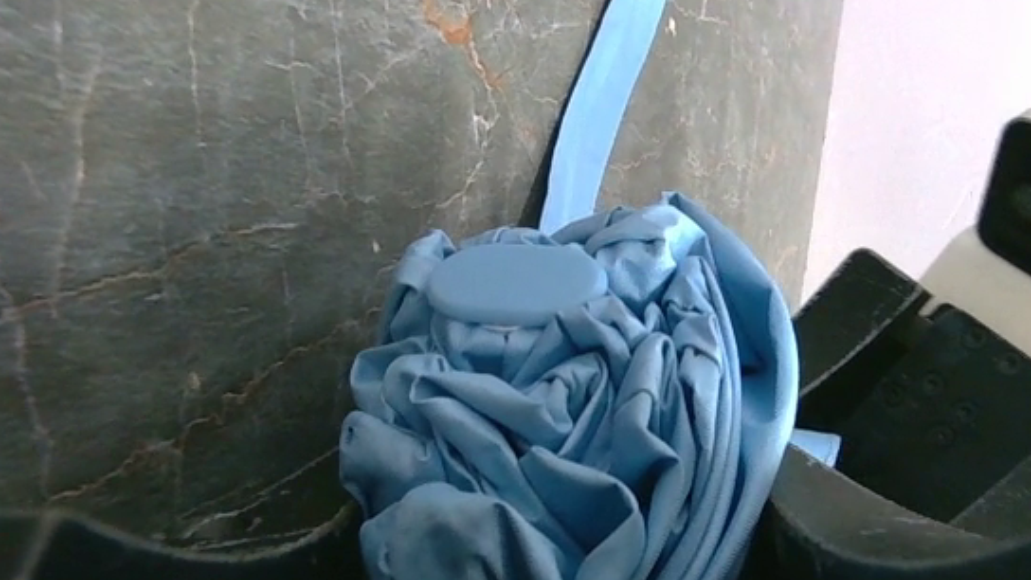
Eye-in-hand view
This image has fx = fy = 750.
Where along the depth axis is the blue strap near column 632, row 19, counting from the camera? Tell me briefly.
In camera coordinates, the blue strap near column 632, row 19 has a depth of 21.5cm.
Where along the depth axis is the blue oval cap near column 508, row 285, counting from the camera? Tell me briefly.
In camera coordinates, the blue oval cap near column 508, row 285 has a depth of 9.5cm.
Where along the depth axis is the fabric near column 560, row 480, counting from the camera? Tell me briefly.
In camera coordinates, the fabric near column 560, row 480 has a depth of 8.1cm.
